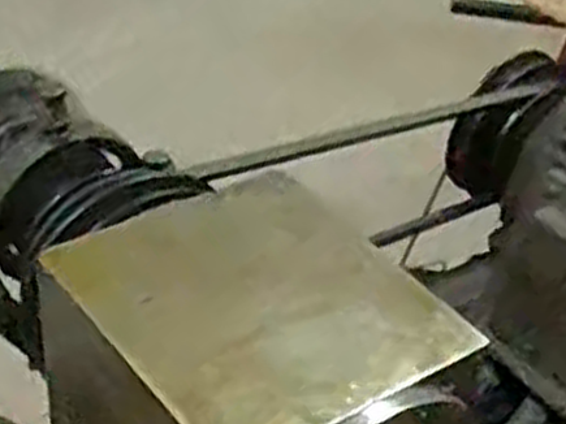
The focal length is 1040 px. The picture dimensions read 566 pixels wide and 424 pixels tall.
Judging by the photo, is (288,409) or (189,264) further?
(189,264)

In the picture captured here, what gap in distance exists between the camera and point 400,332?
19.77 inches

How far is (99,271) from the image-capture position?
514 mm

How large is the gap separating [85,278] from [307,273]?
0.112 metres

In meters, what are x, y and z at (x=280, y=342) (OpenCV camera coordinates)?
(-0.001, 0.061, 0.478)

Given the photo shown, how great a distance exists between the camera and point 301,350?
476 millimetres

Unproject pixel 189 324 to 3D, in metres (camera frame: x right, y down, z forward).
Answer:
(-0.043, 0.052, 0.478)

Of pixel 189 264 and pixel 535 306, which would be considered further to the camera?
pixel 535 306

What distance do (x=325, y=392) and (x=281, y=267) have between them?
3.37 inches

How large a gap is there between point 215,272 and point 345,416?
100mm

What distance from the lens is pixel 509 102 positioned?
0.811 metres

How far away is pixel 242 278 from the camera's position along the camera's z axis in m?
0.507

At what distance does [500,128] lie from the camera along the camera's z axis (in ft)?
2.680

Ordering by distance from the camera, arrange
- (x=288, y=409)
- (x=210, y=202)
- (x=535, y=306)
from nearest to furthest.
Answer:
(x=288, y=409), (x=210, y=202), (x=535, y=306)

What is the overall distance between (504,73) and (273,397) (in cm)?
46.1

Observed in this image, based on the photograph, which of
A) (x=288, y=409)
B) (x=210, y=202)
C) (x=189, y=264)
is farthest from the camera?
(x=210, y=202)

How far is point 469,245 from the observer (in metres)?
0.848

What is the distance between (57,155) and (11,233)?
5.7cm

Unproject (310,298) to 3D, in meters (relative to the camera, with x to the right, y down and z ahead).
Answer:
(0.013, 0.043, 0.510)

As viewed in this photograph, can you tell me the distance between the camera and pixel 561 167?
71.1cm

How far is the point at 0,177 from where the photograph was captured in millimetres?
644

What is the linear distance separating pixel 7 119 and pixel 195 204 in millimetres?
226

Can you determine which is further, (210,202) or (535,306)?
(535,306)
